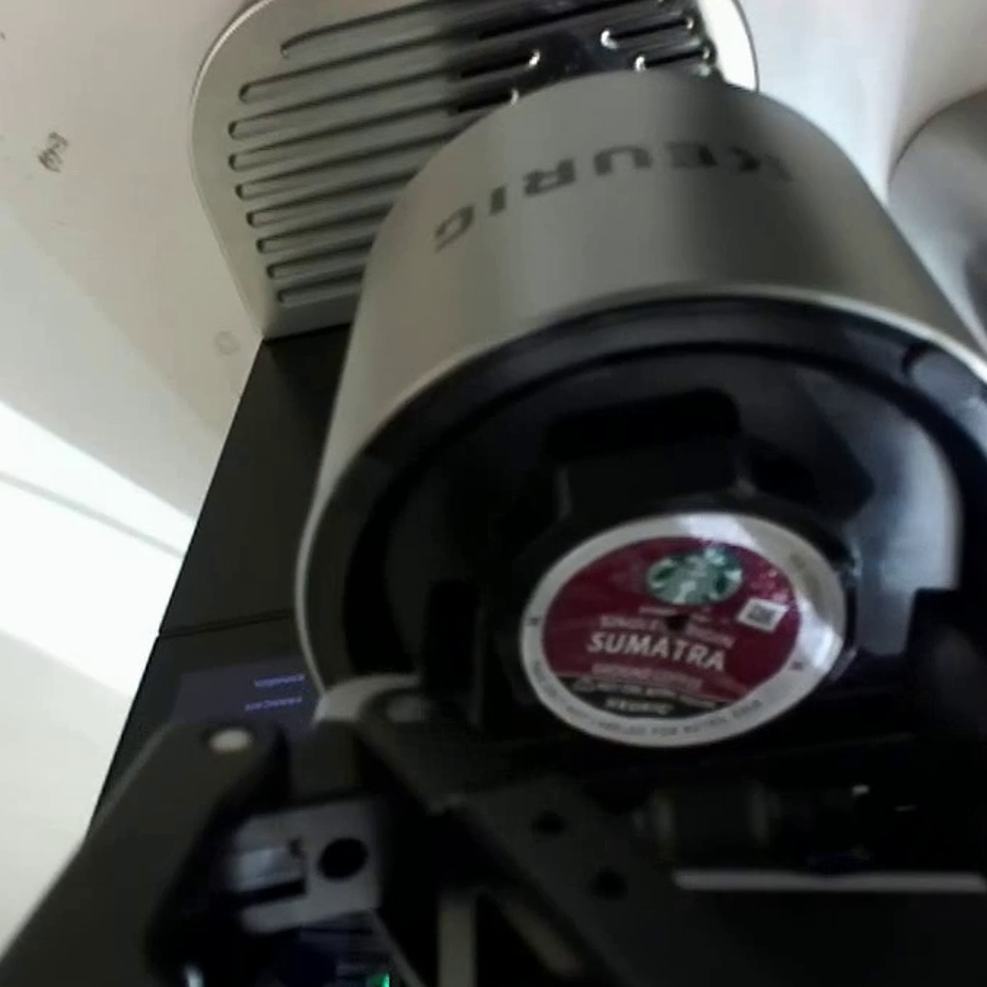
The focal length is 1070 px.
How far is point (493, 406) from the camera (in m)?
0.148
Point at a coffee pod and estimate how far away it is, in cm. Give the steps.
Position in the image: (669, 656)
Opposite edges: (520, 655), (846, 600)
Size in the image = √((846 - 520)² + (655 - 600)²) = 331 px
Actual size ≈ 5.1 cm
Distance = focal length · actual size / size in the image = 1070 · 5.1 / 331 = 16.5 cm
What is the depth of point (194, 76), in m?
0.397
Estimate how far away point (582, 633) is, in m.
0.169
